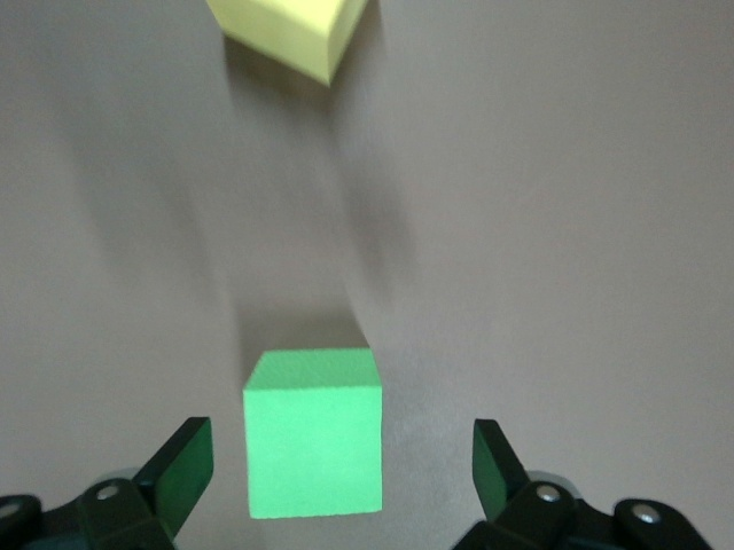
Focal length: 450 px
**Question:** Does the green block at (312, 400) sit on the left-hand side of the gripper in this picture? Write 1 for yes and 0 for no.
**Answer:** 1

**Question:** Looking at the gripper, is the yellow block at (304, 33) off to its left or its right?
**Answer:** left

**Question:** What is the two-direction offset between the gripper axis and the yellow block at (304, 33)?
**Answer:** 1.7 cm left and 16.2 cm up

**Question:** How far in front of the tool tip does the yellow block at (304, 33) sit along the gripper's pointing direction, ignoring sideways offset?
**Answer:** 3.2 cm

